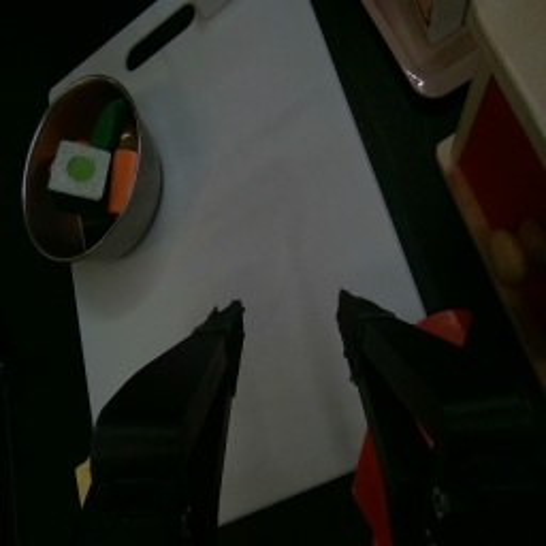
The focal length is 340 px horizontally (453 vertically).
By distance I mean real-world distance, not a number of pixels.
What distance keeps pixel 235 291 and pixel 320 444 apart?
0.11 meters

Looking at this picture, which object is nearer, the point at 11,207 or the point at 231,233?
the point at 231,233

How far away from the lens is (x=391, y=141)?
24.4 centimetres

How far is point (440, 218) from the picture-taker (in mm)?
225

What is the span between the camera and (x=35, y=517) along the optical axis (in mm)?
305

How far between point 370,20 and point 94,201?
0.24m

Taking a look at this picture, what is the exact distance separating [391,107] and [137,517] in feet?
0.82

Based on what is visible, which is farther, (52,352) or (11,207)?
(11,207)

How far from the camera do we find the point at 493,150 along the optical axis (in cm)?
16.7

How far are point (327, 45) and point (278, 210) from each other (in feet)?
0.36

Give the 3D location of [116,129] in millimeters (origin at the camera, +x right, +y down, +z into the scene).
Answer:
(-128, -93, 272)

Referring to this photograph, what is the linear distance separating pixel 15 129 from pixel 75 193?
22.6cm

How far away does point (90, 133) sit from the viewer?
0.32 meters

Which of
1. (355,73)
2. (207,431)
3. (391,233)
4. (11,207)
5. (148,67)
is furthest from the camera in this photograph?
(11,207)

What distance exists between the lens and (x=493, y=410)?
0.235ft

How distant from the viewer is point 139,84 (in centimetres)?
33.6

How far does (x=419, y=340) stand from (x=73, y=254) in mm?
283

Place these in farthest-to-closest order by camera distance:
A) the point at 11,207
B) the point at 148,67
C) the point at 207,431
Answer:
the point at 11,207 > the point at 148,67 > the point at 207,431

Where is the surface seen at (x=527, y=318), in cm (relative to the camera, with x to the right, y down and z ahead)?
(14.5, 1.6, 19.0)

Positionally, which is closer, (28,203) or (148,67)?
(28,203)

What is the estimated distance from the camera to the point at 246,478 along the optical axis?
0.799 ft

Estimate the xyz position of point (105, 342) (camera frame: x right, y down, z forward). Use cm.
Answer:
(-15.3, 4.2, 30.4)

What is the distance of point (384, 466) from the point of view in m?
0.11
